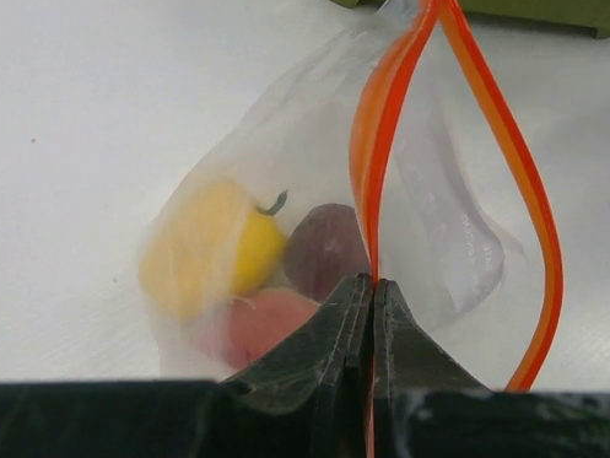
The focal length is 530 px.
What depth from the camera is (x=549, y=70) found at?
463mm

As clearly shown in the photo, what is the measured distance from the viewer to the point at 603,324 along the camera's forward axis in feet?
1.209

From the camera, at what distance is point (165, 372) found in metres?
0.350

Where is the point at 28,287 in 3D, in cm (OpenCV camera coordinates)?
(-17.5, 3.8, 37.3)

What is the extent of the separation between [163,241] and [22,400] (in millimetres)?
346

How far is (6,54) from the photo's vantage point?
446 mm

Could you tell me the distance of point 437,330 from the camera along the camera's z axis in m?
0.361

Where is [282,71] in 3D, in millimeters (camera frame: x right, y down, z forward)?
(-17, -130, 449)

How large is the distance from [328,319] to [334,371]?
1.04 inches

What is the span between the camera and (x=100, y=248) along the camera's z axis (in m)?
0.385

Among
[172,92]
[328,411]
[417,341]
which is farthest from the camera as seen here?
[172,92]

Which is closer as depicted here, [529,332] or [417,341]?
[417,341]

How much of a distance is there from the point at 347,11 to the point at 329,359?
1.469 feet

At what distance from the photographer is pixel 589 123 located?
44.1 cm

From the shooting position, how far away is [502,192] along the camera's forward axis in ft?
1.344

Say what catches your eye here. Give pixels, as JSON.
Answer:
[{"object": "orange zipper", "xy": [365, 161]}, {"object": "yellow pepper", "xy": [208, 247]}]

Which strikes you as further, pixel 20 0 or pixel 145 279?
pixel 20 0

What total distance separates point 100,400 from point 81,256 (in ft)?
1.219
